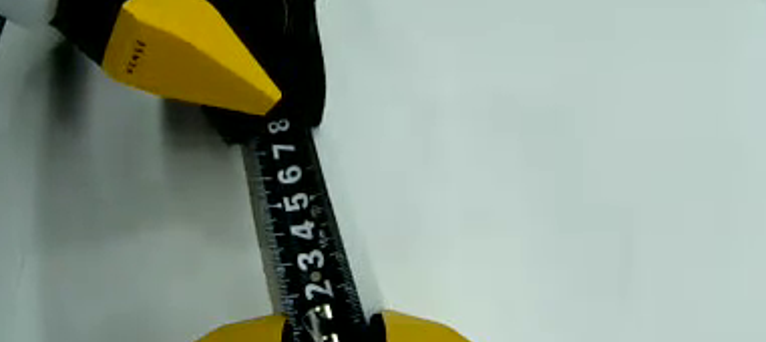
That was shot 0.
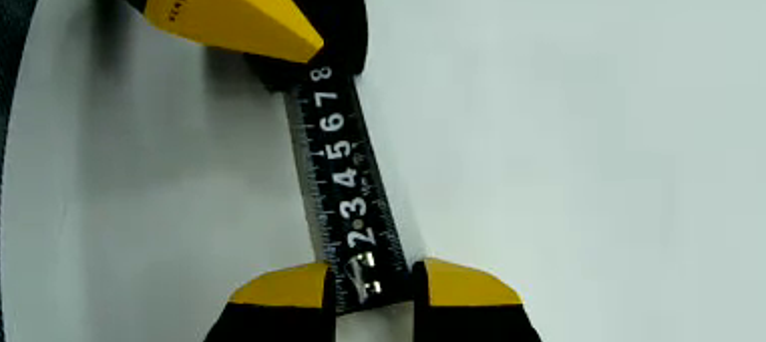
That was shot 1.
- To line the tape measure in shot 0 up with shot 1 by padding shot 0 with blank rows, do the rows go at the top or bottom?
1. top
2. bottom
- 2
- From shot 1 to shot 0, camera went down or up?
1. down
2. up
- 2
